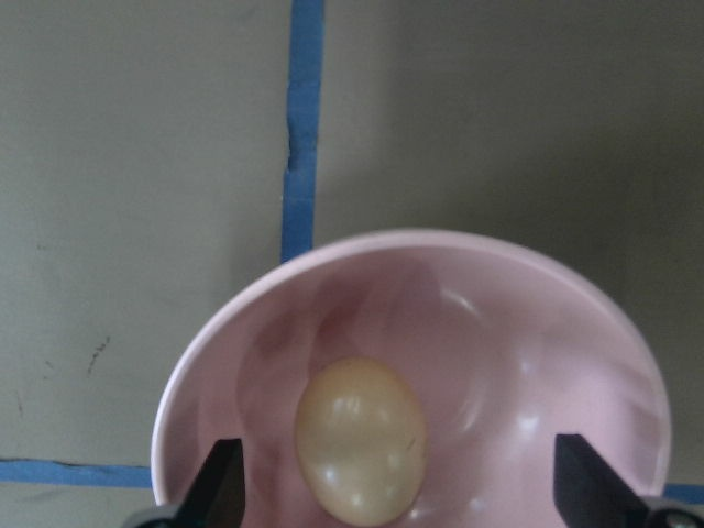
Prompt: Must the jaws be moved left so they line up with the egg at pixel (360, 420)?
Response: yes

